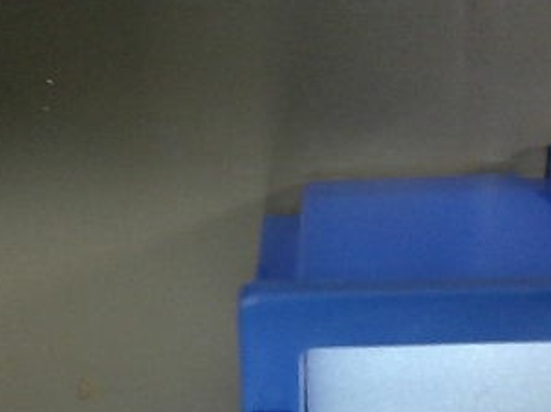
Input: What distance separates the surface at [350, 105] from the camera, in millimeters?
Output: Approx. 289 mm.
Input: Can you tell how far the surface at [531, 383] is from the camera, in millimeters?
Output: Approx. 285 mm.
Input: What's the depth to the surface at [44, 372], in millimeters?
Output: Approx. 316 mm.
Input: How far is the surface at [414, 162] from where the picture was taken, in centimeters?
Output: Approx. 29.3 cm.
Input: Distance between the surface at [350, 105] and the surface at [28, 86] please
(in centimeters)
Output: Approx. 11.0 cm.
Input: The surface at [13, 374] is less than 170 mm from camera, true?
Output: No.
